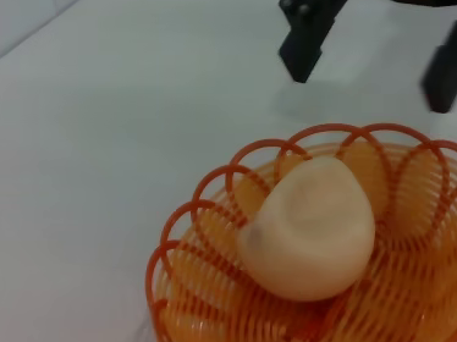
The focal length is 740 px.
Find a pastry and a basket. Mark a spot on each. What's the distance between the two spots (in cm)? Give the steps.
Pastry: pixel (309, 230), depth ≈ 28.7 cm
Basket: pixel (192, 303), depth ≈ 29.0 cm
Gap across the image ≈ 5.4 cm
Depth gap = 29.0 - 28.7 = 0.3 cm
Straight-line distance = √(gap across the image² + depth gap²) = √(5.4² + 0.3²) = 5.4 cm
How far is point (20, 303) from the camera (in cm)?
33.0
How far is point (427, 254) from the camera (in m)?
0.319
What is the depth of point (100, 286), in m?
0.335
